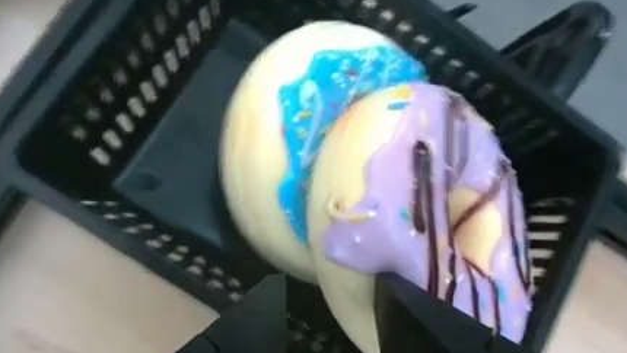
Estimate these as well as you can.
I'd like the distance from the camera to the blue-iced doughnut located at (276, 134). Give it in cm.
12.4 centimetres
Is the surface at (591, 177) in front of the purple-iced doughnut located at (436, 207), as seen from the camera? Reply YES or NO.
NO
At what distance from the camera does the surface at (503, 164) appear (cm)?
12.3 centimetres
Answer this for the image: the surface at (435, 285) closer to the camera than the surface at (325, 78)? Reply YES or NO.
YES
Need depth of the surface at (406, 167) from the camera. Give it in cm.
10.5 centimetres
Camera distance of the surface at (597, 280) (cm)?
21.3 centimetres
